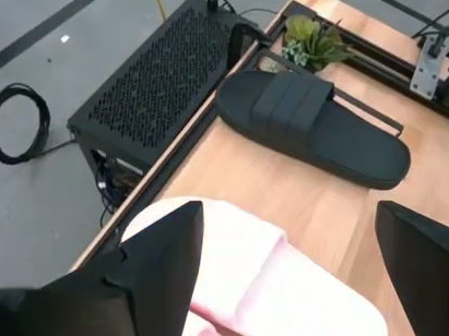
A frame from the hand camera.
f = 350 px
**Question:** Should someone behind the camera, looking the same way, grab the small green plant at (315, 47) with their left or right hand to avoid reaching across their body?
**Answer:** Right.

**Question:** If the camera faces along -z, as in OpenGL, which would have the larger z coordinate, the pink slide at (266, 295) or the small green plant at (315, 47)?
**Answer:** The pink slide.

